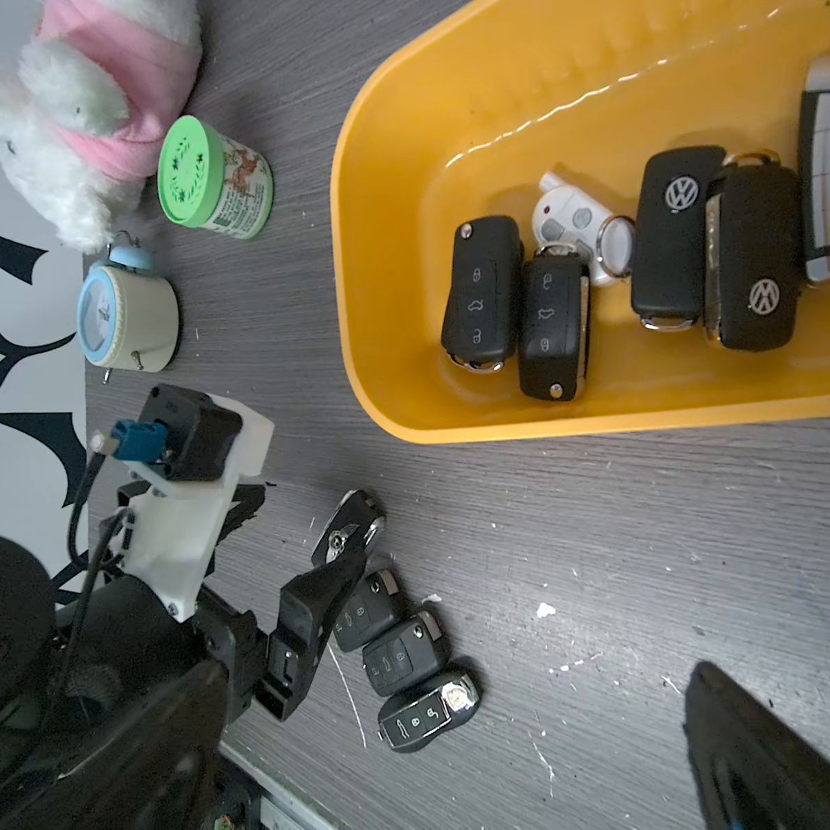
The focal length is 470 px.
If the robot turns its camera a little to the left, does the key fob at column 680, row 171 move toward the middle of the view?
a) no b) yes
a)
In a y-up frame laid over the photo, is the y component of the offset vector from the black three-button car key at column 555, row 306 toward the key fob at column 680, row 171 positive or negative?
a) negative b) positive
b)
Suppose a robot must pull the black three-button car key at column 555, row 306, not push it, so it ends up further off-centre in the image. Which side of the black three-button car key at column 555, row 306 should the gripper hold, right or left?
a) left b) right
b)
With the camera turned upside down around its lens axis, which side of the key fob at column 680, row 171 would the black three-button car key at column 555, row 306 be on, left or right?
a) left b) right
b)
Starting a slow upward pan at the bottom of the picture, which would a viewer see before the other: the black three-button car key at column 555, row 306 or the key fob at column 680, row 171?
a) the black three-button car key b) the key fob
a)
